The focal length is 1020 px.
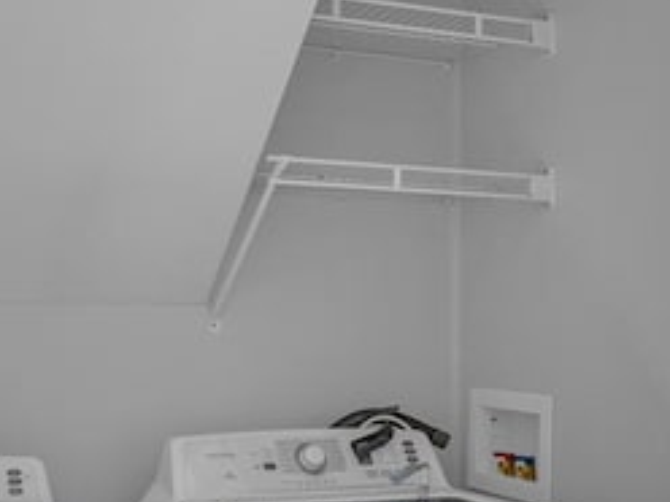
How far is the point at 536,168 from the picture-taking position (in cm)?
239

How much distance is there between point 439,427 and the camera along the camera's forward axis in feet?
8.49

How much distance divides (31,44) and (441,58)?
1.15m

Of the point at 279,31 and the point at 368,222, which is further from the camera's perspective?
the point at 368,222

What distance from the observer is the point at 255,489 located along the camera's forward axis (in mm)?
2081

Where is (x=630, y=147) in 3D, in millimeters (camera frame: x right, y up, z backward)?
(565, 193, -2151)

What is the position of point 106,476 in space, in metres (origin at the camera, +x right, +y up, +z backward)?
(-0.51, -0.50, -2.19)

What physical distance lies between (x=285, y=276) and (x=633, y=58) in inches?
33.5

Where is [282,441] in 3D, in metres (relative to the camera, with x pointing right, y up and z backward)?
(-0.11, -0.41, -2.18)

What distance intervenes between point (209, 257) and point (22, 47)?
2.11 feet

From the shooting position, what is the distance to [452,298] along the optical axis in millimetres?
2625

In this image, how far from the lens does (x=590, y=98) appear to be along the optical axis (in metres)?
2.26

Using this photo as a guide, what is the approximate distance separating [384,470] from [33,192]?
3.13ft

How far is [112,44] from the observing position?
1849 millimetres

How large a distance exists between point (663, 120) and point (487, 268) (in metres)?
0.59

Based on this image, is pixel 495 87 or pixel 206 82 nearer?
pixel 206 82

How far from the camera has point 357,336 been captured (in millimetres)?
2504

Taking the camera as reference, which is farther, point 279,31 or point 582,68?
point 582,68

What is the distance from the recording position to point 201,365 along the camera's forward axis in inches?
91.5

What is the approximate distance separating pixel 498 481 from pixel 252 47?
1.19 meters

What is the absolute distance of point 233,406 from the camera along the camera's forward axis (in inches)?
92.2
